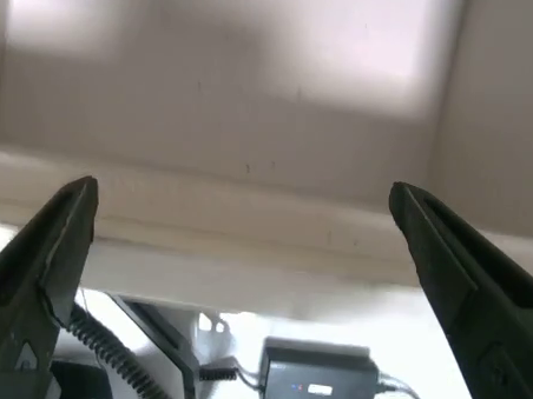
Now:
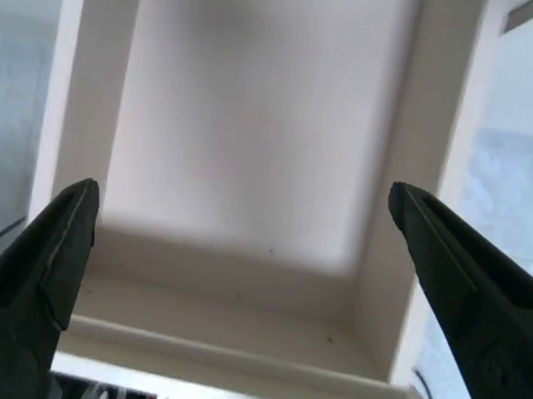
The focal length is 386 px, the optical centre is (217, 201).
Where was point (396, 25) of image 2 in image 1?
out of view
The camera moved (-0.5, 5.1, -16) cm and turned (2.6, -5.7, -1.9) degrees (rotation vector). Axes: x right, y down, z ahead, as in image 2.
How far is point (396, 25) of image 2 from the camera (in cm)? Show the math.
Match in image 1: out of view, so can't triangulate
Estimated depth ≈ 39.3 cm
